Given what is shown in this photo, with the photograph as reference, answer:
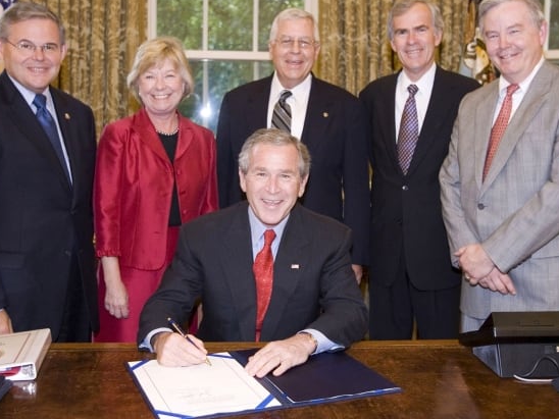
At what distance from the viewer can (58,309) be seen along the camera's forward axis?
7.99 ft

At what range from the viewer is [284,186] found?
6.95ft

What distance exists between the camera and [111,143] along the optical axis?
264 centimetres

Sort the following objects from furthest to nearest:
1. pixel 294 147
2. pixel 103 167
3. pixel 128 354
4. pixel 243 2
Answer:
pixel 243 2 > pixel 103 167 > pixel 294 147 > pixel 128 354

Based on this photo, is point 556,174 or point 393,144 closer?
point 556,174

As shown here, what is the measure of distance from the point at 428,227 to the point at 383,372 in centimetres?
120

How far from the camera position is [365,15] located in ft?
14.2

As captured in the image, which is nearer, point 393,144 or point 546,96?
point 546,96

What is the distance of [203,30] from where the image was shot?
15.1 ft

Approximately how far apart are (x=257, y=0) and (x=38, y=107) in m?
2.57

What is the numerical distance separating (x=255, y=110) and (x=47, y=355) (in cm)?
153

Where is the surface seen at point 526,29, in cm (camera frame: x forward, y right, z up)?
(232, 86, 63)

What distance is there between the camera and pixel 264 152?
2126 mm

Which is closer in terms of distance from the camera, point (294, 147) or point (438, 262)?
point (294, 147)

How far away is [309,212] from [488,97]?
2.74 ft

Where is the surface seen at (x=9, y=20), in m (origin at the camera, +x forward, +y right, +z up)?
(2.36, -0.95, 0.66)

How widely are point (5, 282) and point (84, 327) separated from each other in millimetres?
360

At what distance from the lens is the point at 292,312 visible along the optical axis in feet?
6.74

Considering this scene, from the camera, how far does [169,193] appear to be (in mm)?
2658

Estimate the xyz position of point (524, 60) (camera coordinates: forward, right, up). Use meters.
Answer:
(2.34, 0.86, 0.52)

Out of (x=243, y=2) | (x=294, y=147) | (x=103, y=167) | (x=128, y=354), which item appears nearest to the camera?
(x=128, y=354)

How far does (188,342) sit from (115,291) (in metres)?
1.01

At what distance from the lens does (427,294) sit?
283 cm
